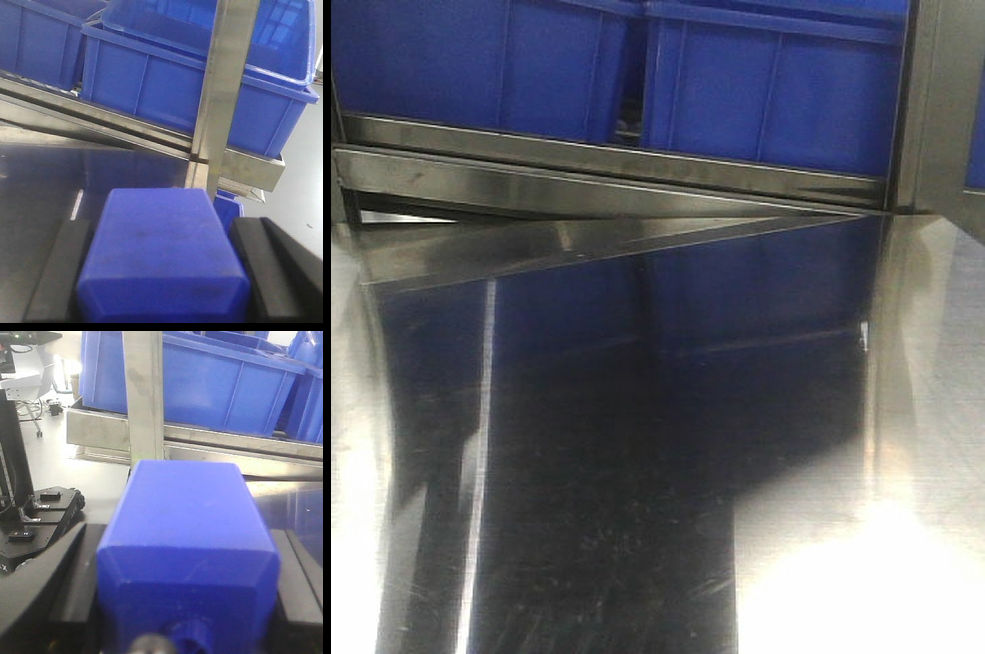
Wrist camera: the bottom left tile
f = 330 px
Operator: What distance is the blue block located at (187, 546) from the camera at? No need to be exact.
Robot: 7 centimetres.
Operator: What distance is the surface at (60, 493) from the camera at? No need to be exact.
Robot: 183 centimetres.
Operator: What distance is the surface at (38, 524) from the camera at? No need to be exact.
Robot: 158 centimetres.
Operator: What distance is the surface at (2, 409) from the camera at? No need to be exact.
Robot: 129 centimetres.
Operator: What distance is the surface at (124, 556) from the camera at? No need to be exact.
Robot: 7 centimetres.
Operator: What distance is the surface at (319, 499) from the camera at? No need to be exact.
Robot: 59 centimetres.
